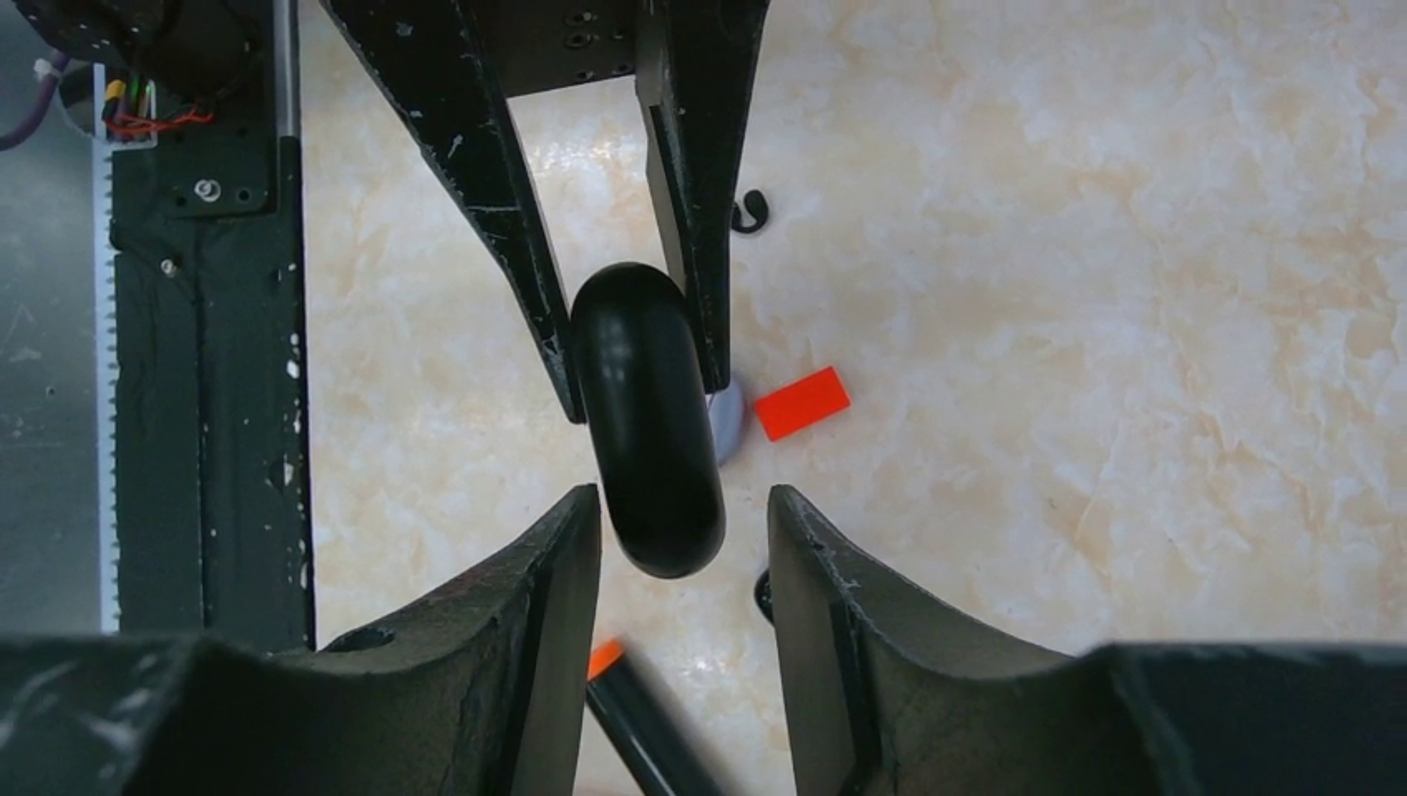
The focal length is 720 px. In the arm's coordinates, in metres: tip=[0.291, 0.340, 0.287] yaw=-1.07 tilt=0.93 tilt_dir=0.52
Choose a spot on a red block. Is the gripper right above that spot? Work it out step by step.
Red block: at (808, 398)
Spot straight below the gripper: (685, 501)
Error right in the image ~ 0.059 m
Error up in the image ~ 0.039 m
Image right, in the arm's axes = (cos(yaw), sin(yaw)) = (cos(-1.07), sin(-1.07)) = (0.480, -0.877)
Image up, in the arm's axes = (-sin(yaw), cos(yaw)) = (0.877, 0.480)
Move = error right * image right + error up * image up = 0.059 * (0.480, -0.877) + 0.039 * (0.877, 0.480) = (0.063, -0.033) m
New position = tip + move = (0.291, 0.340) + (0.063, -0.033) = (0.354, 0.307) m
Length of the move = sqrt(0.063**2 + (-0.033)**2) = 0.071 m
Lined up (within 0.02 m)? 0.071 >= 0.02, so no
